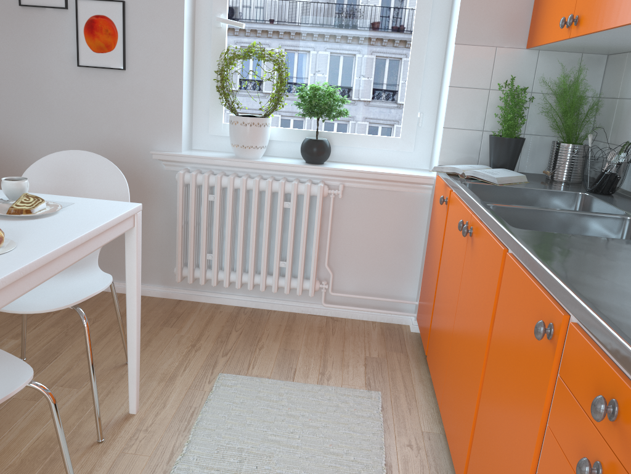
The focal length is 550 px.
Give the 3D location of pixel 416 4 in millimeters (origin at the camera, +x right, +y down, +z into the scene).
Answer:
(574, -1106, 2666)

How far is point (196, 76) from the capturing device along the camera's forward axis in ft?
9.48

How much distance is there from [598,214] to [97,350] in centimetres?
203

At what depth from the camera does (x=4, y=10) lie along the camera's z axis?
2724mm

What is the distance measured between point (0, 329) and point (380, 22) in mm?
2325

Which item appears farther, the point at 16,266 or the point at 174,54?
the point at 174,54

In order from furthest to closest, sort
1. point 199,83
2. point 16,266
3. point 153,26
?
point 199,83, point 153,26, point 16,266

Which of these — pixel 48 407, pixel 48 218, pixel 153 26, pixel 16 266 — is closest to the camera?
pixel 16 266

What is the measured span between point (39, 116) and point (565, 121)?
2.53 m

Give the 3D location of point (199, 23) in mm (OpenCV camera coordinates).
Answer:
(-512, -1068, 2820)

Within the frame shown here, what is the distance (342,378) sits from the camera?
7.59ft

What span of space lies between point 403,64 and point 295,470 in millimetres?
1970

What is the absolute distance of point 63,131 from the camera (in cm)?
285

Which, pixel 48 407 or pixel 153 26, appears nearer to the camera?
pixel 48 407

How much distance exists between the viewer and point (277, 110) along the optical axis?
2.87 metres

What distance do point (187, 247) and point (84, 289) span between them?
3.55ft

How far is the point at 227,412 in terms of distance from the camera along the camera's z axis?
200 cm

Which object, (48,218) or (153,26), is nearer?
(48,218)

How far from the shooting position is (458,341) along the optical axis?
1809 millimetres

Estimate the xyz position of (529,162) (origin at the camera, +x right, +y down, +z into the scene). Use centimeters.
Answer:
(108, -32, 256)

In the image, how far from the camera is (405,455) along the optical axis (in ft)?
6.08

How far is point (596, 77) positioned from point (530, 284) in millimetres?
1701

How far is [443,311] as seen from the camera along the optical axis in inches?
83.0
